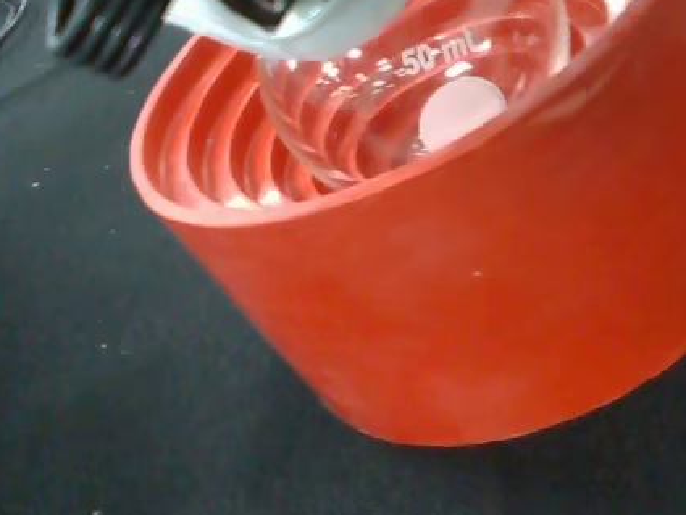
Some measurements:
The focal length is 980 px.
In this picture, how far from the camera is the red ribbed stand at (x=510, y=284)? (Unit: cm) Reply in plain English.
Answer: 12.4 centimeters from the camera.
How far away does the surface at (x=310, y=368) sit from the point where this was shot? (Unit: cm) Reply in plain English.
Answer: It's roughly 15.0 centimeters from the lens.
At what distance from the camera does the surface at (x=488, y=464) appear? (Unit: cm) Reply in plain English.
Answer: 14.4 centimeters, roughly.
